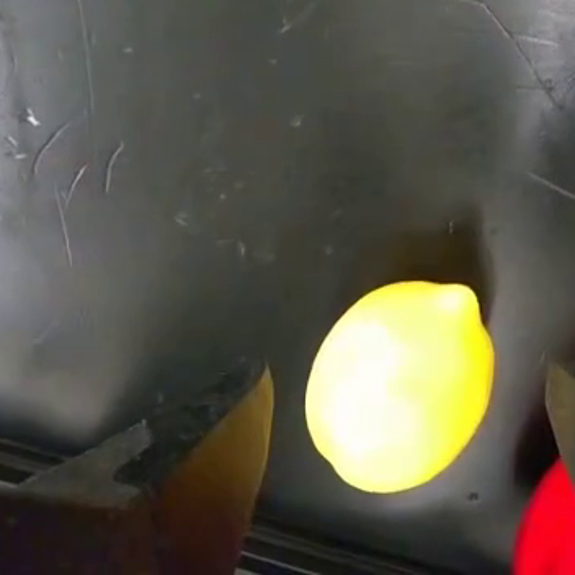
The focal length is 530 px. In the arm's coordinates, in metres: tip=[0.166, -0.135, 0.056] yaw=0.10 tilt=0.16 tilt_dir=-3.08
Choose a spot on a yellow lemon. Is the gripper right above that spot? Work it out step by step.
Yellow lemon: at (399, 384)
Spot straight below the gripper: (422, 316)
Offset right in the picture: about -0.005 m
Offset up in the picture: about -0.018 m
Picture right, in the arm's axes = (cos(yaw), sin(yaw)) = (cos(0.10), sin(0.10)) = (0.995, 0.100)
Picture up, in the arm's axes = (-sin(yaw), cos(yaw)) = (-0.100, 0.995)
Move = offset right * picture right + offset up * picture up = -0.005 * (0.995, 0.100) + (-0.018) * (-0.100, 0.995) = (-0.003, -0.018) m
New position = tip + move = (0.166, -0.135) + (-0.003, -0.018) = (0.163, -0.153) m
Length of the move = sqrt((-0.003)^2 + (-0.018)^2) = 0.018 m
Lined up (within 0.02 m)? 0.018 < 0.02, so yes
